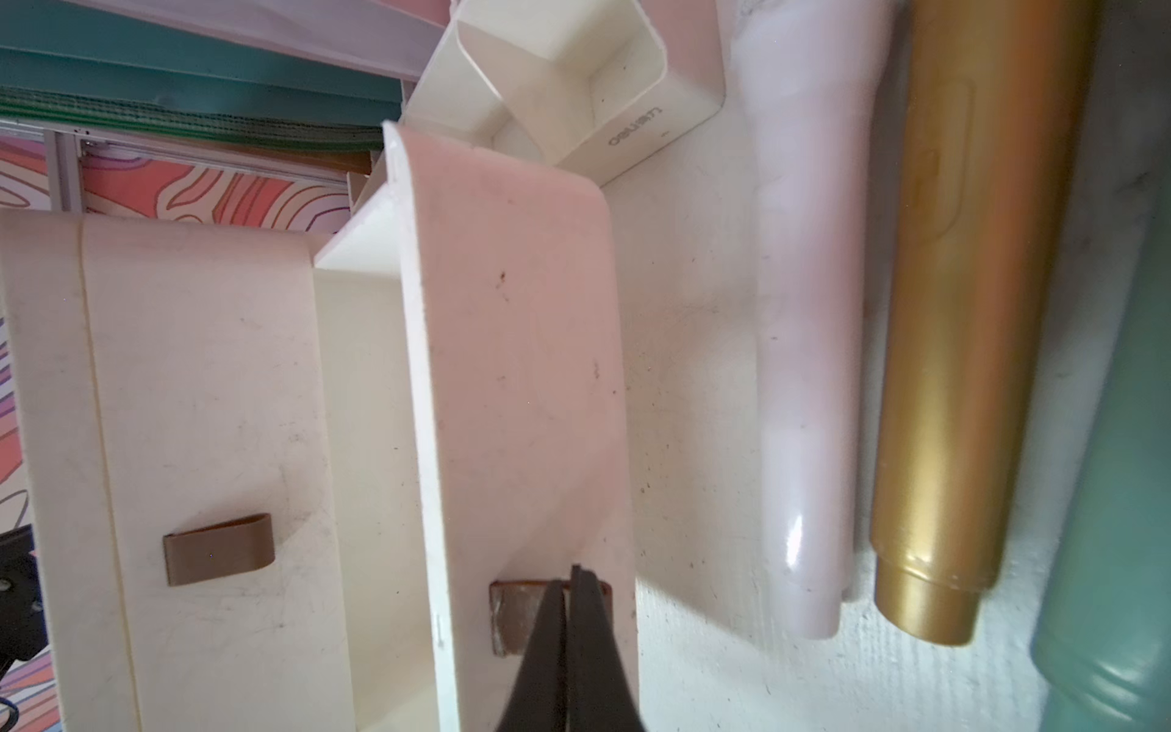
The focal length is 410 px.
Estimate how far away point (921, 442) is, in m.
0.123
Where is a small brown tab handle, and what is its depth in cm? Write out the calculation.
Pixel: (233, 547)
Opposite edges: (214, 525), (225, 576)
Span in the image = √((225 − 214)² + (576 − 525)²) = 52 px
Physical span ≈ 2.2 cm
Depth = focal length × physical span / span in the image = 410 × 2.2 / 52 = 17.3 cm
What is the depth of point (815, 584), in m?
0.153
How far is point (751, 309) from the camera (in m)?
0.186
